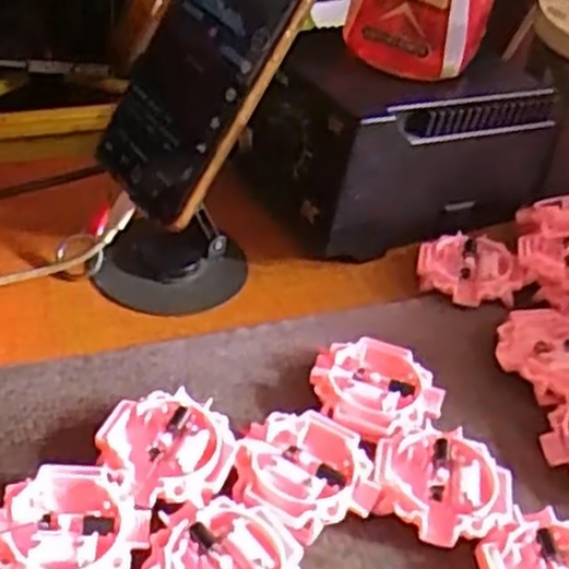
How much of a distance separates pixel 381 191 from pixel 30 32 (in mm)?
342

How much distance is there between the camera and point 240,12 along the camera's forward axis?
363mm

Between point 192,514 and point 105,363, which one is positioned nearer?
point 192,514

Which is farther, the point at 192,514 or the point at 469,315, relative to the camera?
the point at 469,315

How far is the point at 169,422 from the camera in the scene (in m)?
0.34

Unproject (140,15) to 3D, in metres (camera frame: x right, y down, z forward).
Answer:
(-0.092, -0.171, 0.530)

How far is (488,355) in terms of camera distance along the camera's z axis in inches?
16.51

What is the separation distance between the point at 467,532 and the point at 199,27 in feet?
0.79

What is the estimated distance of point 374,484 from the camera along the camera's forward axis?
0.33 meters

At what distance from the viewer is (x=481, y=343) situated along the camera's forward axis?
0.42 m

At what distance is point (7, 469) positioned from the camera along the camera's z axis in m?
0.32

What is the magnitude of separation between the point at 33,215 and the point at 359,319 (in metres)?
0.19

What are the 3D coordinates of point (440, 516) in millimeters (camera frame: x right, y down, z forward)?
(58, 88, 325)

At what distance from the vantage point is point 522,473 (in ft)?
1.20

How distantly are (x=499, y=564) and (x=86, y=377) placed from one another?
18.4 centimetres

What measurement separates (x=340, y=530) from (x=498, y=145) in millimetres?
243

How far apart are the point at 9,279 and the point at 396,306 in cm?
19.6

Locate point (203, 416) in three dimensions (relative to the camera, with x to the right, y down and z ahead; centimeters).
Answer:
(-3.3, 5.4, 33.9)

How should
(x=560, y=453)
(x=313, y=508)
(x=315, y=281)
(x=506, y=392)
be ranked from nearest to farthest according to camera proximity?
(x=313, y=508), (x=560, y=453), (x=506, y=392), (x=315, y=281)

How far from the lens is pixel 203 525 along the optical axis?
29.9 cm

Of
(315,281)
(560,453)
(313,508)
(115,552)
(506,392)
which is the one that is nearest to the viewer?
(115,552)

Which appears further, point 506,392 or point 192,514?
point 506,392

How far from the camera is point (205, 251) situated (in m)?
0.44
